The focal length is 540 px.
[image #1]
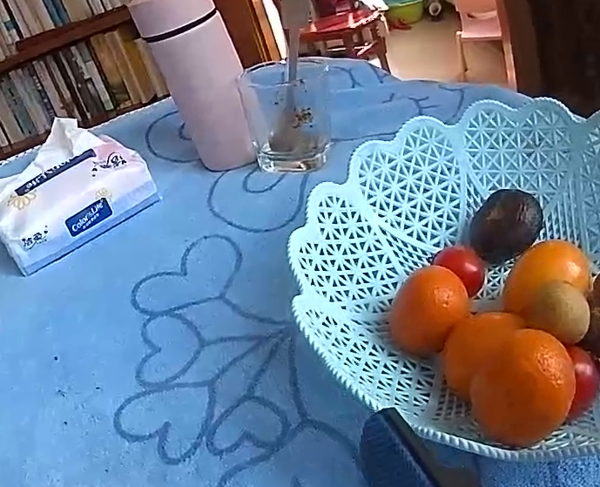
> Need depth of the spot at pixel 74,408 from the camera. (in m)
0.251 m
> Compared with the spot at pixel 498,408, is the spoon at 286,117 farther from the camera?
Yes
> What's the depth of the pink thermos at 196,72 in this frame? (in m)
0.396 m
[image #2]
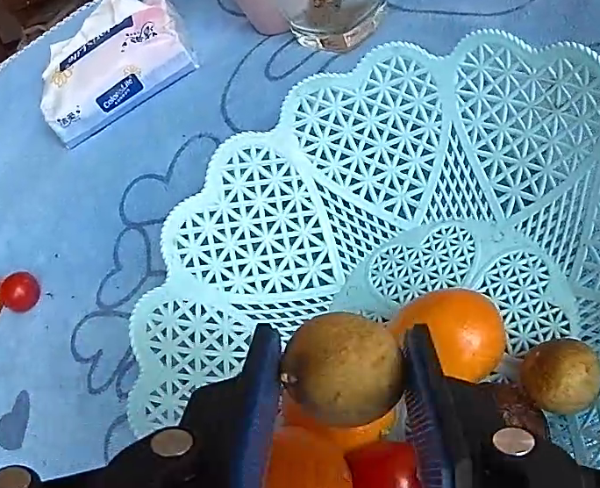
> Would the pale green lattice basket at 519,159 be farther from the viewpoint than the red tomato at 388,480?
Yes
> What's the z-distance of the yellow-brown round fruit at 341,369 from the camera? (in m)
0.116 m
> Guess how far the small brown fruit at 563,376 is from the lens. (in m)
0.149 m
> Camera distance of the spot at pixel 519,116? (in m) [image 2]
0.201 m
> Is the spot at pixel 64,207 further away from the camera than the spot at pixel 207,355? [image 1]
Yes
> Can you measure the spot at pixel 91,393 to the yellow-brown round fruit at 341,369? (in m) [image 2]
0.195 m
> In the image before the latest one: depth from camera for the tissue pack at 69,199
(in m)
0.373 m
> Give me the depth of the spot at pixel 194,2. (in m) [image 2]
0.459 m
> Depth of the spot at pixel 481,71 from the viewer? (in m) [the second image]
0.203 m
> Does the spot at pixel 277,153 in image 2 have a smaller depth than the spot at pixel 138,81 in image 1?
Yes
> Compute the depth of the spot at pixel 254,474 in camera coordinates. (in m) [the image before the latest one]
0.206 m
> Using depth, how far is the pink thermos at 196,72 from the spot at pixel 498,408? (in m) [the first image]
0.329 m
